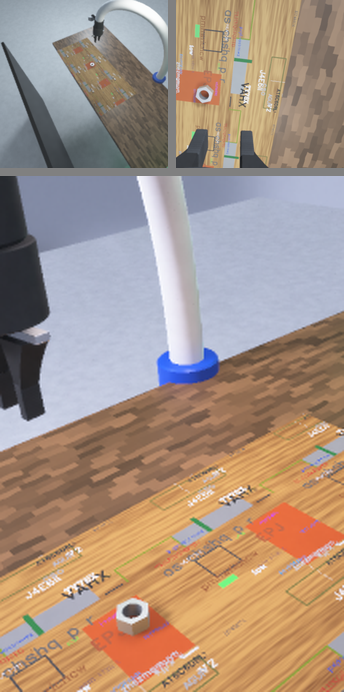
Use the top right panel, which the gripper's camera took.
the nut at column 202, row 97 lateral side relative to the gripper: left
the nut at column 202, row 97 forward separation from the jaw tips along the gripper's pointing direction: 188 millimetres
